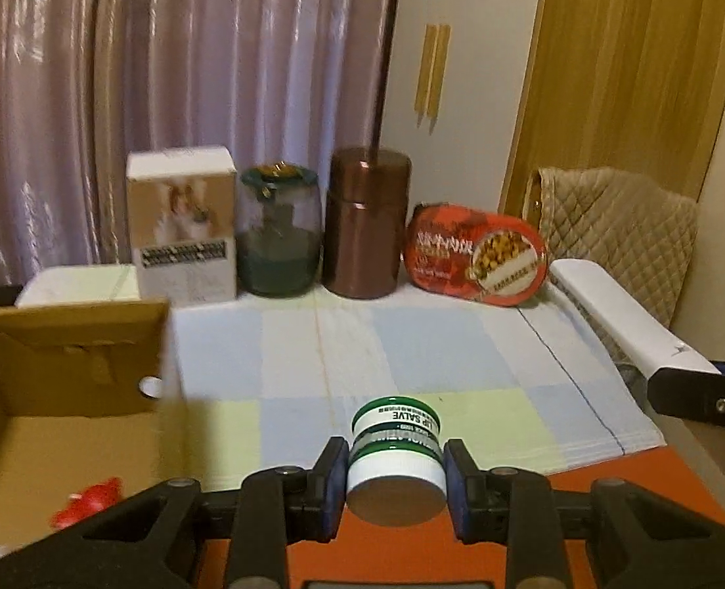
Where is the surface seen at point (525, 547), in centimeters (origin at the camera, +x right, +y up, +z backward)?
(2.6, -4.0, -6.8)

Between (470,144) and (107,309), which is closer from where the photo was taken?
(107,309)

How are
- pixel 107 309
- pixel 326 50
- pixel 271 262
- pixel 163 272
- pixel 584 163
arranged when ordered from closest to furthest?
pixel 107 309 < pixel 163 272 < pixel 271 262 < pixel 584 163 < pixel 326 50

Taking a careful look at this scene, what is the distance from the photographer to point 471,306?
0.700 meters

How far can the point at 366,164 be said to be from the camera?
0.613m

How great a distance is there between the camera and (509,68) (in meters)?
0.740

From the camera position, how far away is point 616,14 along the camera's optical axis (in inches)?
25.49

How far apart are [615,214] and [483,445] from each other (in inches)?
21.38

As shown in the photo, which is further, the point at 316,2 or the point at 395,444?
the point at 316,2

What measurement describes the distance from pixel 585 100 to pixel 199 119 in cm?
110.4

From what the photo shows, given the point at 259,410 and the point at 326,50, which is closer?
the point at 259,410

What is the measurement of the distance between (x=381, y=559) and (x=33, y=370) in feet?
1.186

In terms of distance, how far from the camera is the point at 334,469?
121mm

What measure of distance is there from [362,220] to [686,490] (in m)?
0.514

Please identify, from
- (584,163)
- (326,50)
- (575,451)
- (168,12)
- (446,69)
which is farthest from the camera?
(326,50)

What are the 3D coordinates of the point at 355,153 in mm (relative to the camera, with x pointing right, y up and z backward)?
(-11, 189, -639)

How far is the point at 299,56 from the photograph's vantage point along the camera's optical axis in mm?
1311

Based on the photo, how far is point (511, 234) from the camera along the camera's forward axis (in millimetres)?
675

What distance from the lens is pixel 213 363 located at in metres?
0.536

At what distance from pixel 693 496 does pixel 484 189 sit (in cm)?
62.0

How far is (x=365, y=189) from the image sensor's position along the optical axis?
0.624 m

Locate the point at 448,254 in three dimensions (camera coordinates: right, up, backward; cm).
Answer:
(12.4, 5.9, -70.0)

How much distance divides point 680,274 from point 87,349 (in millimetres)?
1022
